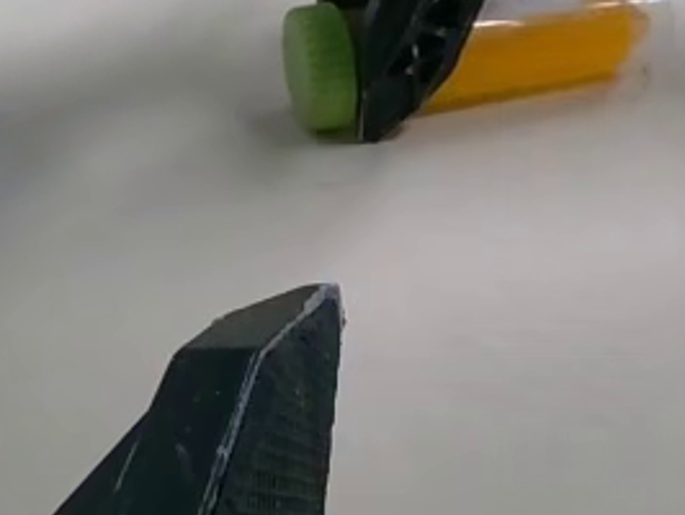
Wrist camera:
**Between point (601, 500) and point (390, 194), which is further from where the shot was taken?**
point (390, 194)

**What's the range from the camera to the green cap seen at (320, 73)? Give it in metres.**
0.262 metres

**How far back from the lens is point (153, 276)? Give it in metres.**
0.235 metres

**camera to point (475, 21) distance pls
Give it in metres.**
0.279 metres

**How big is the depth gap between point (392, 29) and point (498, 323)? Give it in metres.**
0.037 metres

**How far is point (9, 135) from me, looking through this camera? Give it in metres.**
0.288 metres

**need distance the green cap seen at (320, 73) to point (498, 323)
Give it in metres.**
0.088 metres

